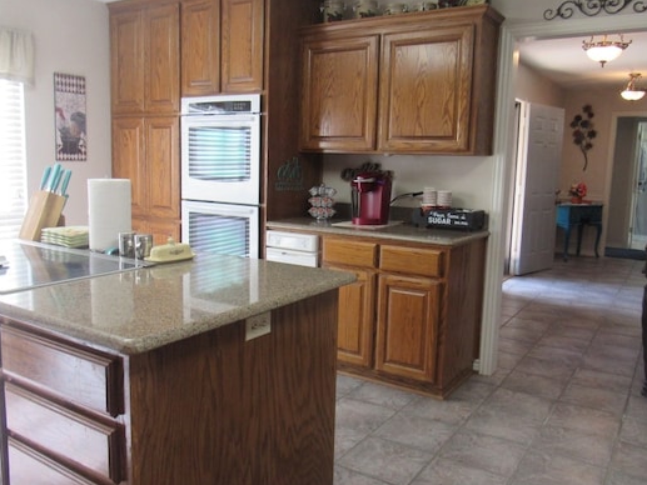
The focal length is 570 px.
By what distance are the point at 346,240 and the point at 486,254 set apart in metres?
0.87

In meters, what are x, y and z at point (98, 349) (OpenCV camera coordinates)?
(-0.53, 0.25, 1.34)

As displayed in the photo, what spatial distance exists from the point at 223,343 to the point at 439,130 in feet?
6.95

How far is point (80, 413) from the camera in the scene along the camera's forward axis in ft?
4.63

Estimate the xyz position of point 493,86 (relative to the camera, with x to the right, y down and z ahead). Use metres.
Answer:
(0.98, -0.90, 3.31)

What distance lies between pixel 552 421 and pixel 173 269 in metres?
2.10

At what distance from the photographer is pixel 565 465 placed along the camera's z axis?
2.51 meters

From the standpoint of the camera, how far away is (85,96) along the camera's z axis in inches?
161

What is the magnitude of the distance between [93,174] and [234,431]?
3.15 m

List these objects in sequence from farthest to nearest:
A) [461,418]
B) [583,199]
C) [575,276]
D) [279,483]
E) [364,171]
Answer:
1. [583,199]
2. [575,276]
3. [364,171]
4. [461,418]
5. [279,483]

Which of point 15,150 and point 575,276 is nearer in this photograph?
point 15,150

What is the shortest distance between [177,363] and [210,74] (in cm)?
271

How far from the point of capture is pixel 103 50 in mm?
4173

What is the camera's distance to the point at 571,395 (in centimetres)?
327

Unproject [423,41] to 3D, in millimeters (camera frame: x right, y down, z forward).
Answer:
(564, -1133, 3223)

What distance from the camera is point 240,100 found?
3.55m

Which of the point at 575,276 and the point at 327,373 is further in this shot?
the point at 575,276

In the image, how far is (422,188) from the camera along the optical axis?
3.72 metres

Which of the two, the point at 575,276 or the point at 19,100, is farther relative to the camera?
the point at 575,276

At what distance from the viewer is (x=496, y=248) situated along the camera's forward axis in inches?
135

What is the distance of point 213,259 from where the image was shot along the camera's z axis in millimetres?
2238

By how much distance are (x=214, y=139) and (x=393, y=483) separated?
93.9 inches

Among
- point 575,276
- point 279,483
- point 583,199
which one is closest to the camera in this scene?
point 279,483
